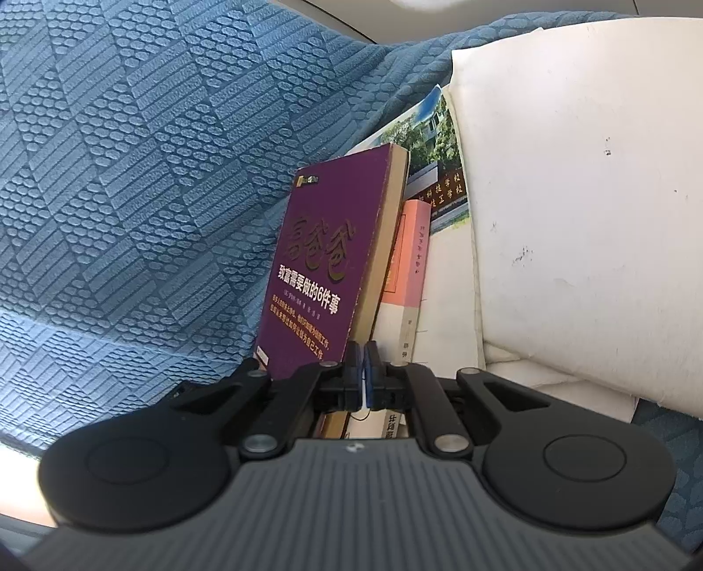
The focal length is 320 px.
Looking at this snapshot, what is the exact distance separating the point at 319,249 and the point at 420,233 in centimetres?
6.4

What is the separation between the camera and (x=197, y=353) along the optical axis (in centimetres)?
29.5

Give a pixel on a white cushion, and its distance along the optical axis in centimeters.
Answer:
(585, 211), 10.5 centimeters

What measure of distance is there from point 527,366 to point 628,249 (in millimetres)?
64

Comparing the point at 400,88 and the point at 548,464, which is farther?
the point at 400,88

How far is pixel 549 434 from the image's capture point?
0.051 meters

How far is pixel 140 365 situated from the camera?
1.010 feet

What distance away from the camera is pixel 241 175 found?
10.51 inches

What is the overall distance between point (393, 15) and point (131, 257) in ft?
1.263

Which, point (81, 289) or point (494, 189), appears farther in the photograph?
point (81, 289)

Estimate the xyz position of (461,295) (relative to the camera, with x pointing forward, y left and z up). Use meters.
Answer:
(0.149, -0.051, -0.011)

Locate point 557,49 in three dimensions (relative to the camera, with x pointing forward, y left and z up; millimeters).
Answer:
(114, -107, 117)

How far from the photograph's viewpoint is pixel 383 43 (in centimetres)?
36.2

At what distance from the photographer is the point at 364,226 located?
17.1cm

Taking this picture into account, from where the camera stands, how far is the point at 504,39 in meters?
0.142

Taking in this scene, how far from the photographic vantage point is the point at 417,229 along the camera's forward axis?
16.7 centimetres

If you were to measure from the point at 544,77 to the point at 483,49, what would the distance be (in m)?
0.054
